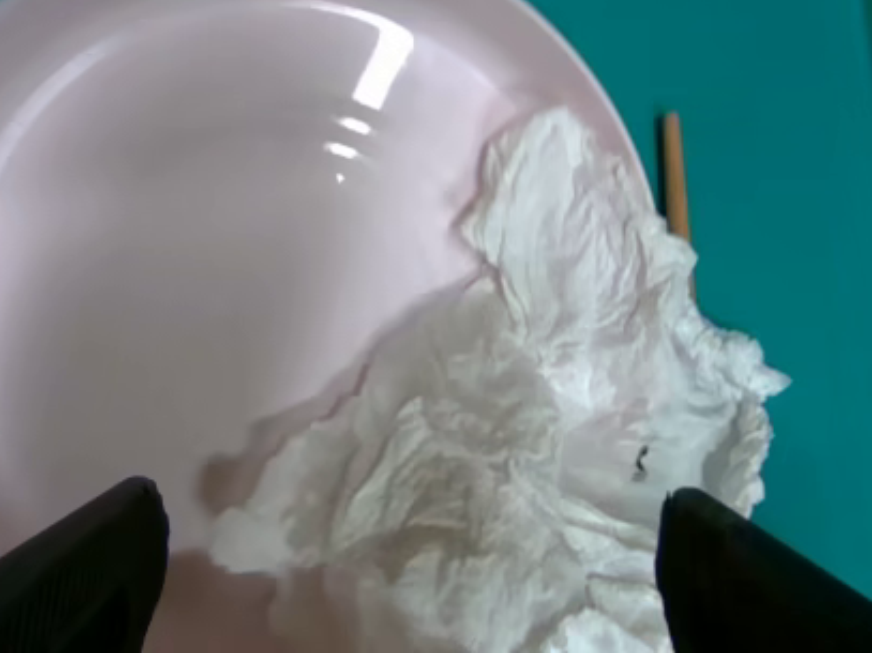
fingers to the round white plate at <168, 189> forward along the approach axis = 0.090 m
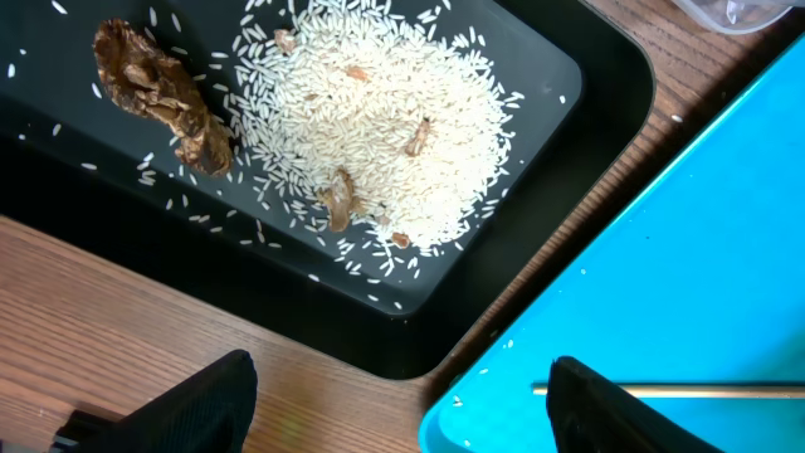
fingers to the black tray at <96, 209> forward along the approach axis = 0.106 m
